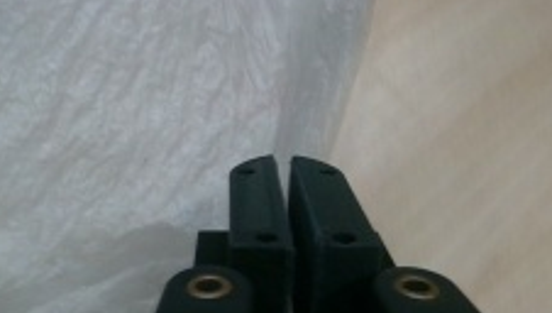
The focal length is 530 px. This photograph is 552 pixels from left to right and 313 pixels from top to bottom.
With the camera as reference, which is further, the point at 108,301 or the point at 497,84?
the point at 497,84

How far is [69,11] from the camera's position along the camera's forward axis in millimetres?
148

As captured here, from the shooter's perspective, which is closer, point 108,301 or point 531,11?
point 108,301

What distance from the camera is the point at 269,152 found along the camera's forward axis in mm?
125

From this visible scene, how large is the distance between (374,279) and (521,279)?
0.060 metres

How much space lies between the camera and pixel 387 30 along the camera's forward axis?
0.498ft

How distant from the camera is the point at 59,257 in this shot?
4.35 inches

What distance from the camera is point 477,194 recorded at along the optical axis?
126 millimetres

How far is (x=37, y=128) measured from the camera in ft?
0.418

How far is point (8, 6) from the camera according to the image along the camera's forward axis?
0.148 meters

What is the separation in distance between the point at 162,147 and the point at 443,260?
69 mm

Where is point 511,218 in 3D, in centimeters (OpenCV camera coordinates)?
(5.3, 1.4, 12.4)

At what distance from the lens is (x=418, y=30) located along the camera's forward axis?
0.152m

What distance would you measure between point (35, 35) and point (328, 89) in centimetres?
8.1

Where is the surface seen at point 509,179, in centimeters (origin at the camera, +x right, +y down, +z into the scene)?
(5.4, 0.6, 12.9)

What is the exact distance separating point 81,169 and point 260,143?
0.043 meters
